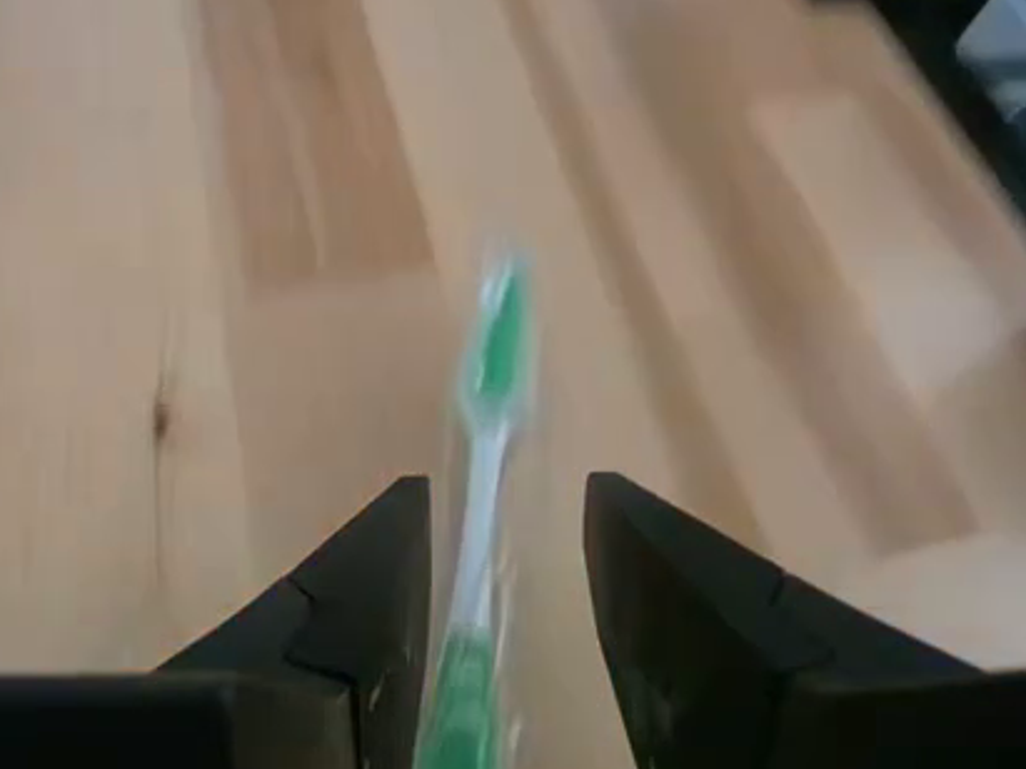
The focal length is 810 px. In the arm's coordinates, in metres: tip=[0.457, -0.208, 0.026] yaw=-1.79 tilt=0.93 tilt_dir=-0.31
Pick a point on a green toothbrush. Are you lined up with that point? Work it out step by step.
Green toothbrush: at (455, 760)
Where the gripper would land, going straight down: (484, 575)
Error right in the picture: about -0.005 m
Error up in the picture: about -0.028 m
Picture right, in the arm's axes = (cos(yaw), sin(yaw)) = (cos(-1.79), sin(-1.79)) = (-0.217, -0.976)
Picture up, in the arm's axes = (-sin(yaw), cos(yaw)) = (0.976, -0.217)
Move = error right * picture right + error up * picture up = -0.005 * (-0.217, -0.976) + (-0.028) * (0.976, -0.217) = (-0.026, 0.011) m
New position = tip + move = (0.457, -0.208) + (-0.026, 0.011) = (0.431, -0.197) m
Length of the move = sqrt((-0.026)^2 + 0.011^2) = 0.028 m
Lined up (within 0.02 m)? 0.028 >= 0.02, so no
